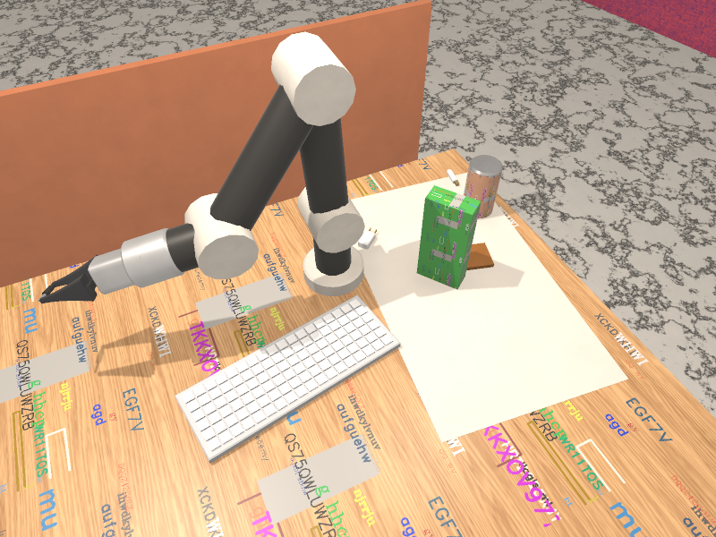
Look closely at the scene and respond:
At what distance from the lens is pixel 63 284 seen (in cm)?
84.2

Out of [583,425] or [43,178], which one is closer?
[583,425]

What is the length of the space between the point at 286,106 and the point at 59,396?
0.600 m

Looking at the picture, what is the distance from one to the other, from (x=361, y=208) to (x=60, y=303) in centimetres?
61.6

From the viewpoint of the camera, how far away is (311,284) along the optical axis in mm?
1026

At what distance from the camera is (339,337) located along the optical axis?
0.949 m

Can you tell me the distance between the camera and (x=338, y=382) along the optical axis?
0.902 m

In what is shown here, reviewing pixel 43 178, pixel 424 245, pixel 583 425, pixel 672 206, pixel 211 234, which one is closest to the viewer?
pixel 211 234

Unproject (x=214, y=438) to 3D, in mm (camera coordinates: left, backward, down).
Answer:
(216, -830, 257)

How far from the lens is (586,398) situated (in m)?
0.889

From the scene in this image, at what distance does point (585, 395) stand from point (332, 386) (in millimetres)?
411

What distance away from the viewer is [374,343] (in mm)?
941

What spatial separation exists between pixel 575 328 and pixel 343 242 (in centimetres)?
43.9

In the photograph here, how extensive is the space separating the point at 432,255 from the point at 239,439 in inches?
18.06

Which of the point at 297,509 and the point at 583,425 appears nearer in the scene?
the point at 297,509

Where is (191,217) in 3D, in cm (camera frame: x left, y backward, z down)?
(24.4, -80.8, -7.4)

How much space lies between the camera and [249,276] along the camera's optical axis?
1.066 m

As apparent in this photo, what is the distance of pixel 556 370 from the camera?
922mm

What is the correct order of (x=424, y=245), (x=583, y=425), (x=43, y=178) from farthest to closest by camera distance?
1. (x=43, y=178)
2. (x=424, y=245)
3. (x=583, y=425)

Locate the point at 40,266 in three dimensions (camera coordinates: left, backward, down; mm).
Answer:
(728, -1264, -5)

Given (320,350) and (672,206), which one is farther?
(672,206)

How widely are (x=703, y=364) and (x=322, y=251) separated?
4.811 ft

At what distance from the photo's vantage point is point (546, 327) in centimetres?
98.1
